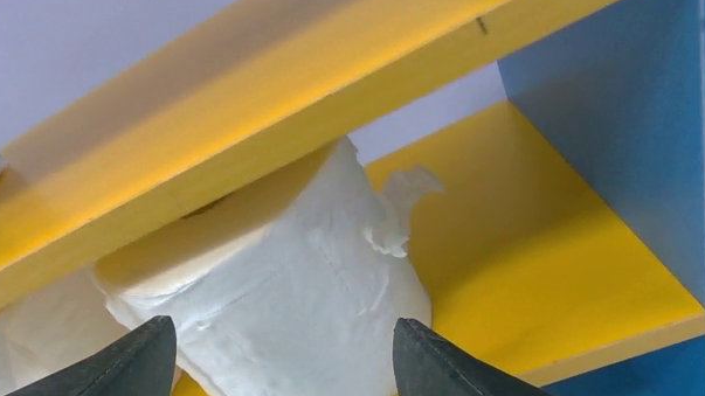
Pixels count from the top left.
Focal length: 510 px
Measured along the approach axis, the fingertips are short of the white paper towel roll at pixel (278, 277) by 0.018 meters.
